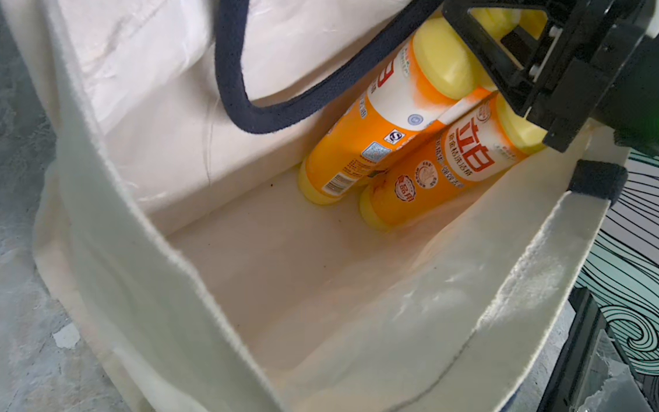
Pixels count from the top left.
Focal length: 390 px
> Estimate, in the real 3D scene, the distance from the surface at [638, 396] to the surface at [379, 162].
About 644 mm
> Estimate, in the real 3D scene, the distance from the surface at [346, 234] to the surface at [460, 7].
About 225 mm
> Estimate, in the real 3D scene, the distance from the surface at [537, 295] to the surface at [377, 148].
About 180 mm
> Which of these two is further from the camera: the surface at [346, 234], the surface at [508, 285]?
The surface at [346, 234]
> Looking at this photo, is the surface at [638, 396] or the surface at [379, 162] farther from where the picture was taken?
The surface at [638, 396]
